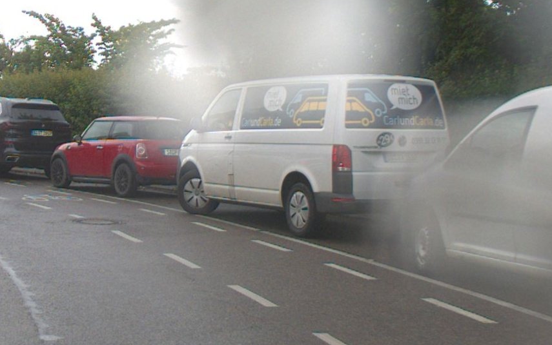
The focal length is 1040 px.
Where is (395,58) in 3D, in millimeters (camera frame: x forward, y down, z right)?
(20369, -2106, 2283)

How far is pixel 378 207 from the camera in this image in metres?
12.8

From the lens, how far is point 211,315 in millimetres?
8201

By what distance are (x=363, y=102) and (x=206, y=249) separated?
8.45 feet

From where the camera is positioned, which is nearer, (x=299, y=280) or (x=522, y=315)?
(x=522, y=315)

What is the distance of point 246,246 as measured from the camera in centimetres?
1274

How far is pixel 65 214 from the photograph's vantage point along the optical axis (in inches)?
621

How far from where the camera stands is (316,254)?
12.1 metres

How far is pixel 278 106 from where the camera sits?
45.8 feet

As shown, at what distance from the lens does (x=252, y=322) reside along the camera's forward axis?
804 cm

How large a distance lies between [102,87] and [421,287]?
2017cm

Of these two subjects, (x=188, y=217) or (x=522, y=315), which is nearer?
(x=522, y=315)

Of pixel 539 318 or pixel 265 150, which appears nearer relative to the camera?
pixel 539 318

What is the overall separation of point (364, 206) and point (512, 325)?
14.9 ft

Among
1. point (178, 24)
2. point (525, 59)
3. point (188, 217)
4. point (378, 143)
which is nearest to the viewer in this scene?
point (378, 143)

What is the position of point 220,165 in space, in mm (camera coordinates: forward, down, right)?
(15141, -98, -800)

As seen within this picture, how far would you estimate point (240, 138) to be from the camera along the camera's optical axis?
14640mm

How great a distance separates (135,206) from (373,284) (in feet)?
26.7

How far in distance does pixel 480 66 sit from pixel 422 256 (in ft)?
24.2

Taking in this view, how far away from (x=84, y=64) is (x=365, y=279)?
26857 mm

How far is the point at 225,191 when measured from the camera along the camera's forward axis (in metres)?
15.0

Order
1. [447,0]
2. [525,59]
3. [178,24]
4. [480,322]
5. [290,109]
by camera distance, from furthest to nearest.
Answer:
[178,24] → [447,0] → [525,59] → [290,109] → [480,322]

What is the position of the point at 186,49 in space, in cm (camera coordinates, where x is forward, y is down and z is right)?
(3534, -398, -302)
